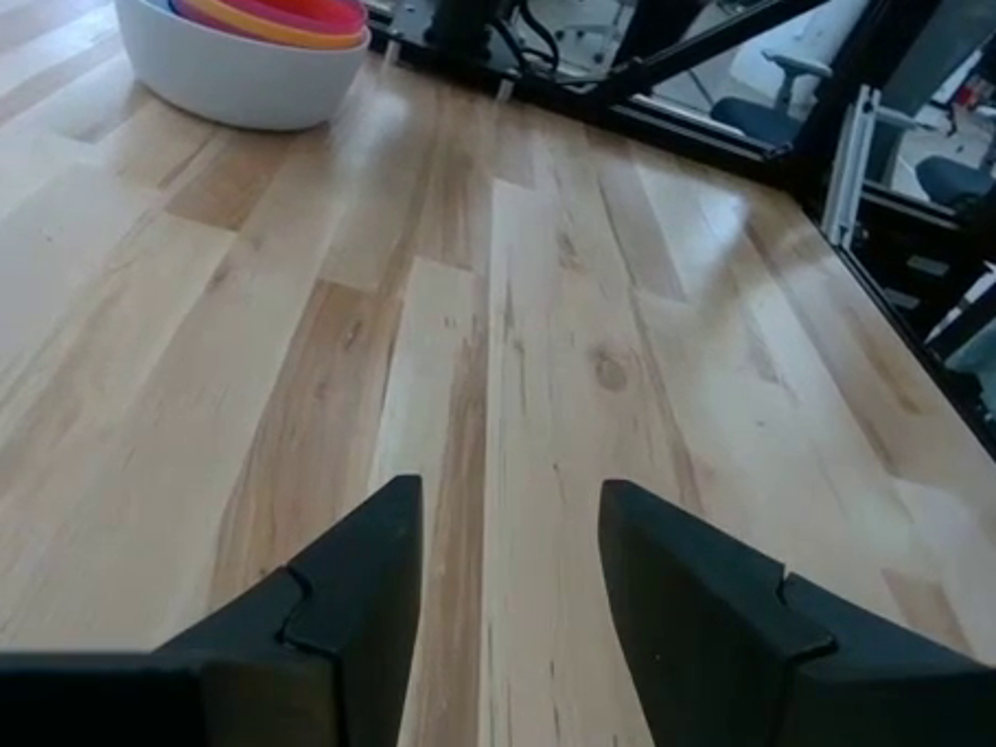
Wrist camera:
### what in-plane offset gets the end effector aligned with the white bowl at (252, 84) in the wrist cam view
left: 13.1 cm / up: 9.0 cm

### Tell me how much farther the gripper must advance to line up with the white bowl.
about 36.0 cm

